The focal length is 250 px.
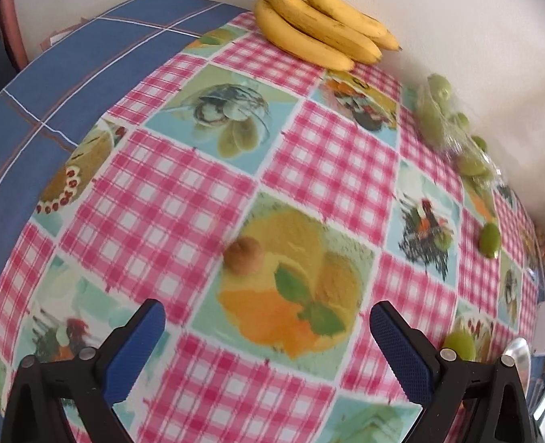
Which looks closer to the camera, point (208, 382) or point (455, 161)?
point (208, 382)

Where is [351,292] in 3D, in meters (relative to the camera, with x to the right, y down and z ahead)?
(0.063, 0.056, 0.185)

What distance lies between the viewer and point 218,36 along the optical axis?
267 millimetres

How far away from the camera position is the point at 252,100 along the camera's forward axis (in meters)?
0.229

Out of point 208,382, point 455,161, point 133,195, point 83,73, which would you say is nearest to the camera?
point 208,382

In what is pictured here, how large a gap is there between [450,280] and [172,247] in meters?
0.276

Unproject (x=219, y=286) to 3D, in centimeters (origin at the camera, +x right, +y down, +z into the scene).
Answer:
(-3.6, 4.5, 16.2)

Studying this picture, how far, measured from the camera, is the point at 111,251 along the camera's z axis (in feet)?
0.493

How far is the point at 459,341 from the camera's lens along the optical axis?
165 millimetres

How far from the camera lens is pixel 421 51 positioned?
27.6 cm

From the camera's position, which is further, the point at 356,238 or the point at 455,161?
the point at 455,161

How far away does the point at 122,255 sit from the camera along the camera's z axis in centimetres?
15.2

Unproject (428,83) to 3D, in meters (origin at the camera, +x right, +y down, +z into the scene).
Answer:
(0.225, -0.198, 0.262)

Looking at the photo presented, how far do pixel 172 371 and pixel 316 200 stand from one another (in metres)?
0.173

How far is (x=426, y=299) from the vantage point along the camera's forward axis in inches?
7.88

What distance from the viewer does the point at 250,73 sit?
246mm

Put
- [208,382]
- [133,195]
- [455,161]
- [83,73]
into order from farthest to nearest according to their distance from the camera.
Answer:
1. [455,161]
2. [83,73]
3. [133,195]
4. [208,382]

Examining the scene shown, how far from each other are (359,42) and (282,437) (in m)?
0.415

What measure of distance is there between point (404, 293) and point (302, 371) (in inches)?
4.55

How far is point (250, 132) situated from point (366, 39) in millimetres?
214

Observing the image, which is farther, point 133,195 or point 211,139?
point 211,139

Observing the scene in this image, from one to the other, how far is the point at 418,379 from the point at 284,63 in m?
0.332

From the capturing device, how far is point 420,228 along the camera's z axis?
0.748 ft
